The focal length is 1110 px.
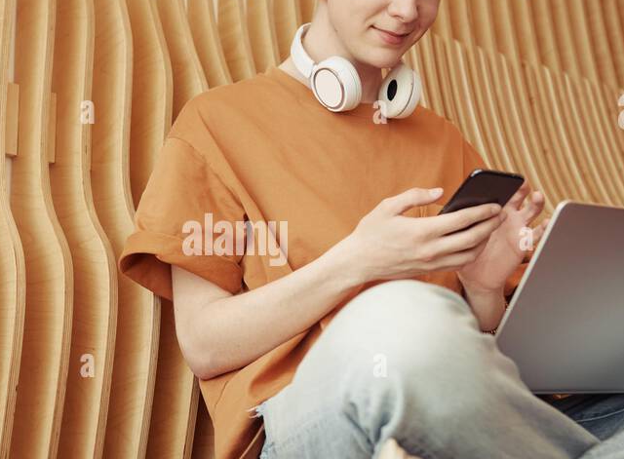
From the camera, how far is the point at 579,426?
137 centimetres

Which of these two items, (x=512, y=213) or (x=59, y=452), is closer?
(x=512, y=213)

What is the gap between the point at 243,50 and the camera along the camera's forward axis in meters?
2.29

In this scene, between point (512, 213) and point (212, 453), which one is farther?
point (212, 453)

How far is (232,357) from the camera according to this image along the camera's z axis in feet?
4.91

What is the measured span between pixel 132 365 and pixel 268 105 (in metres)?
0.51

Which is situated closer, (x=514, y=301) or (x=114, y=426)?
(x=514, y=301)

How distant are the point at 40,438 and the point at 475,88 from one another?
1.57 meters

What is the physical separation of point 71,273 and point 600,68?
203cm

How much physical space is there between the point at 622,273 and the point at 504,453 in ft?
0.92

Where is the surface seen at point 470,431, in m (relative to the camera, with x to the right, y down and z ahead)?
(0.17, 0.22, 1.21)

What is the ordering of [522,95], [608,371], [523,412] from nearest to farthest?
1. [523,412]
2. [608,371]
3. [522,95]

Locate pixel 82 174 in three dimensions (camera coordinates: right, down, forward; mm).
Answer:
(-408, -97, 1950)

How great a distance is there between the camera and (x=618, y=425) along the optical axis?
1.54 meters

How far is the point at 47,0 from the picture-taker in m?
1.98

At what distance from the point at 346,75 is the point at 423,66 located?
1.15m

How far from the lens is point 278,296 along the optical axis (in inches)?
55.5

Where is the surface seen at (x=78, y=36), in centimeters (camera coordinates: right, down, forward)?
(-43, -36, 204)

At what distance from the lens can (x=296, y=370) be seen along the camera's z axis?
1.39 meters

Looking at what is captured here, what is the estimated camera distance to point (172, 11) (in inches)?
88.0

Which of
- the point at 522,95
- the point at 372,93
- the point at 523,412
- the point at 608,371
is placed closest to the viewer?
the point at 523,412

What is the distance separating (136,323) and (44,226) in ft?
0.74

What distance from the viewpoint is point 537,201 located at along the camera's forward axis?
5.02 ft
